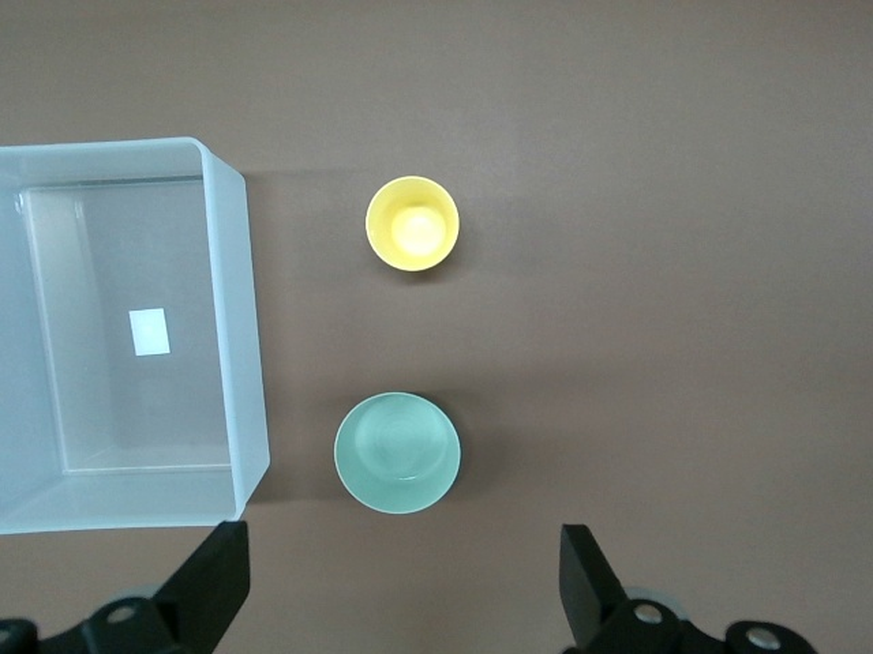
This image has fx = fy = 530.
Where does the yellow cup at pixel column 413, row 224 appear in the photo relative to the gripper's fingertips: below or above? Above
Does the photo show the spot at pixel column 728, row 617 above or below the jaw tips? Below
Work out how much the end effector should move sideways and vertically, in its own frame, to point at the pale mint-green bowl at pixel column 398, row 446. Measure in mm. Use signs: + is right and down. [-33, 88]
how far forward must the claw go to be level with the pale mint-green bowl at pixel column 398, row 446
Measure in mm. 374
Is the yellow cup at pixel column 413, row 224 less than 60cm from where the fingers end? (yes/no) Yes
